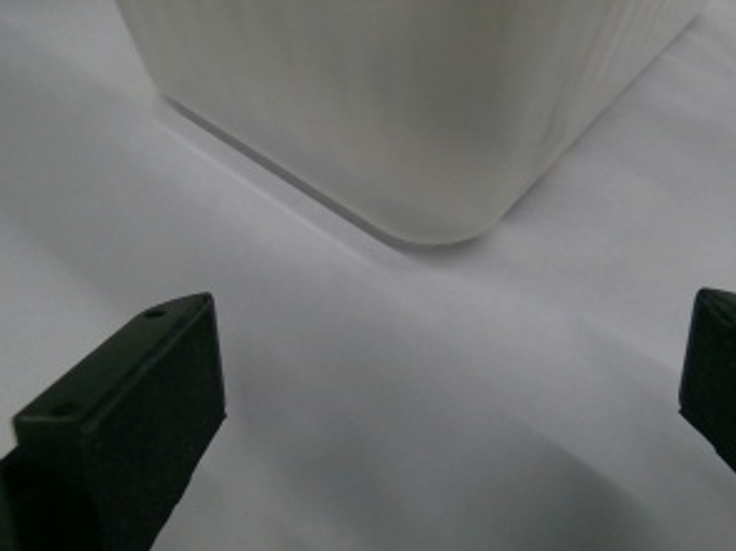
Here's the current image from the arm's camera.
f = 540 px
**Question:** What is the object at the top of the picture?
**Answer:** It is the lower part of a whitish container, possibly a plastic tub, with a rounded corner.

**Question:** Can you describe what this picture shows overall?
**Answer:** A pale, translucent-looking container with a rounded corner rests on a plain whitish surface, with only its lower part in view. Two dark gripper fingers reach in from the left and right edges, with nothing held between them. Soft shadows fall across the surface.

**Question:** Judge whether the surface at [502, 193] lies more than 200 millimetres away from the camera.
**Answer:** no

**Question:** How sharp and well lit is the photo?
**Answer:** It is rather soft and grainy, with dim, diffuse light and muted grey tones.

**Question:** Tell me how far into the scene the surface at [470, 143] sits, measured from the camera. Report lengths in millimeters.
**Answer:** roughly 110 millimetres

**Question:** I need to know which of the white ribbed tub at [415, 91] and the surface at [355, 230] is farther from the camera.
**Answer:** the surface at [355, 230]

